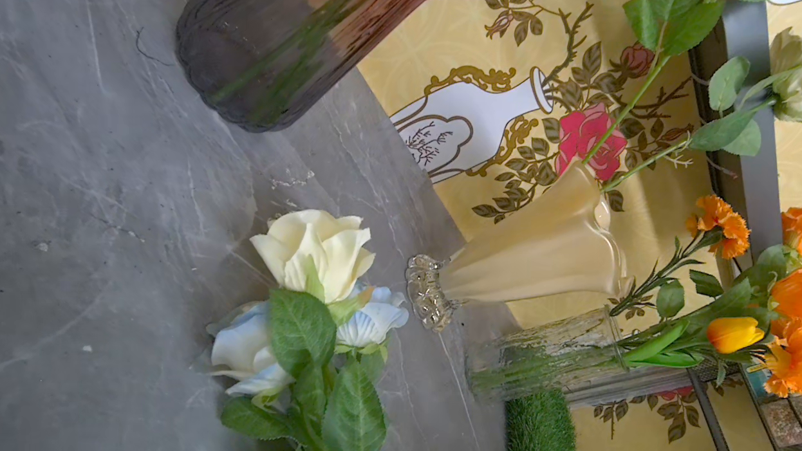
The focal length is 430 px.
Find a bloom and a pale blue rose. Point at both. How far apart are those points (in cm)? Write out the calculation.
Bloom: pixel (309, 242), depth ≈ 27.2 cm
Pale blue rose: pixel (382, 314), depth ≈ 33.5 cm
Gap in the image plane ≈ 6.1 cm
Depth gap = 33.5 - 27.2 = 6.3 cm
Distance = √(gap in the image plane² + depth gap²) = √(6.1² + 6.3²) = 8.8 cm
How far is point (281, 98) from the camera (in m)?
0.324
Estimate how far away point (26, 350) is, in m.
0.190
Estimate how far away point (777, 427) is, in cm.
68.7
